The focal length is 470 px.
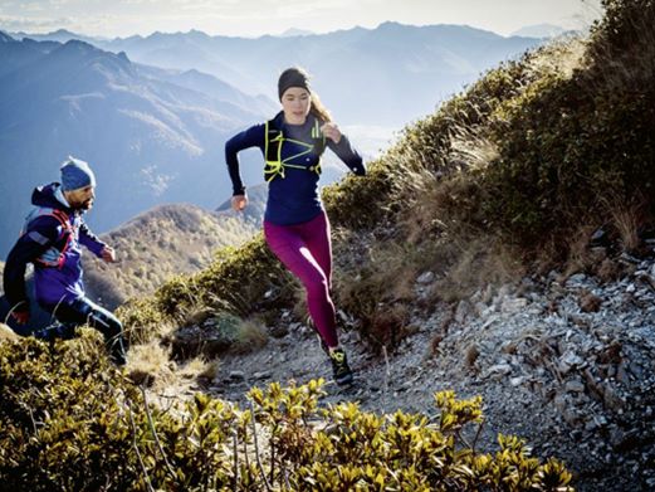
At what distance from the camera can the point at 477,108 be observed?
28.0ft

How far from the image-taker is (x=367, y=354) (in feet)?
18.5

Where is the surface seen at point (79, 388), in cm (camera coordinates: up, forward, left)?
(-104, 342, 181)

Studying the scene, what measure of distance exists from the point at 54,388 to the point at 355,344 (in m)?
3.42

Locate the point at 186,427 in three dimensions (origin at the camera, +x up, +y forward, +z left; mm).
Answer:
(-889, 2296, 692)

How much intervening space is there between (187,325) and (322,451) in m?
6.63

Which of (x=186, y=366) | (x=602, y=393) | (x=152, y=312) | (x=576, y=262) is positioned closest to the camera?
(x=602, y=393)

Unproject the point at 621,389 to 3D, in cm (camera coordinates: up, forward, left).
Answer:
(-98, 317, -201)

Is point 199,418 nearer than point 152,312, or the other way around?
point 199,418

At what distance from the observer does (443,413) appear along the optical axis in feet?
7.34

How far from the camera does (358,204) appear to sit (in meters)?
8.75

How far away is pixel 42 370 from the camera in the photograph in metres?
3.98

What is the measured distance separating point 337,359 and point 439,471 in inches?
111

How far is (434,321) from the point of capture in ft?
17.3

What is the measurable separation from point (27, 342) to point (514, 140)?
18.5ft

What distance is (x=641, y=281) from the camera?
12.3 feet

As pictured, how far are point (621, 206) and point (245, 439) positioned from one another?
389cm

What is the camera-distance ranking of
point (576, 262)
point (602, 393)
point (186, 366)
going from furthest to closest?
point (186, 366) > point (576, 262) > point (602, 393)

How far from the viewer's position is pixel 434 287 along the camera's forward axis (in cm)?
567

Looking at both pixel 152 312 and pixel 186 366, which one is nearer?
pixel 186 366

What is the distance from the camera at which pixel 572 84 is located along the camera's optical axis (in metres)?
6.11

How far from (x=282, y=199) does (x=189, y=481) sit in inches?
130

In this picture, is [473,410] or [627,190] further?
[627,190]
